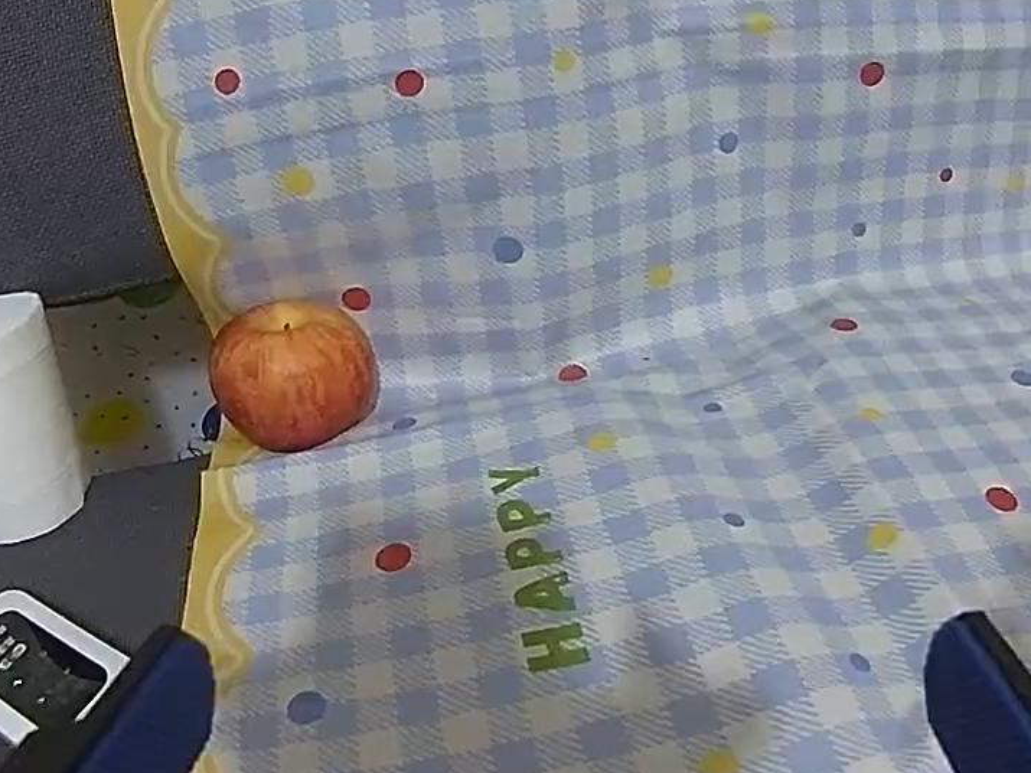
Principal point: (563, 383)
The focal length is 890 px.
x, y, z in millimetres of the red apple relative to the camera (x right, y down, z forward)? [-128, -6, 401]
